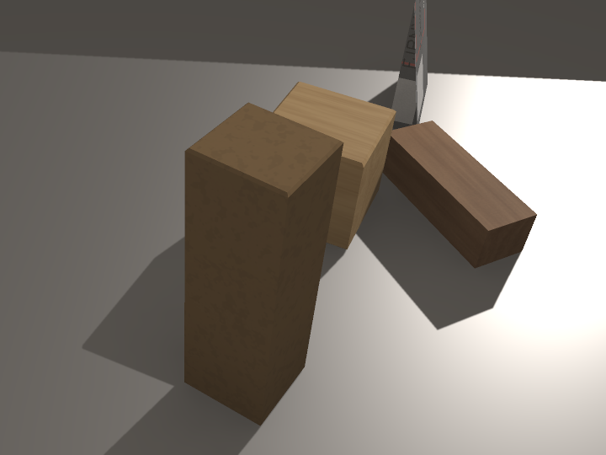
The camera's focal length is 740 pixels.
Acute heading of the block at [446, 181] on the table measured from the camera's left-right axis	61 degrees
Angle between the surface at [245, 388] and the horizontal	90 degrees
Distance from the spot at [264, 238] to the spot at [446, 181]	15 cm
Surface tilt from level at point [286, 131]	0 degrees
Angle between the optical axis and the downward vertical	49 degrees
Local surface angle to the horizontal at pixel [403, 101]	90 degrees
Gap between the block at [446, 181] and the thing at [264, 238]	9 cm
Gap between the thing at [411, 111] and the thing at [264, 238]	16 cm
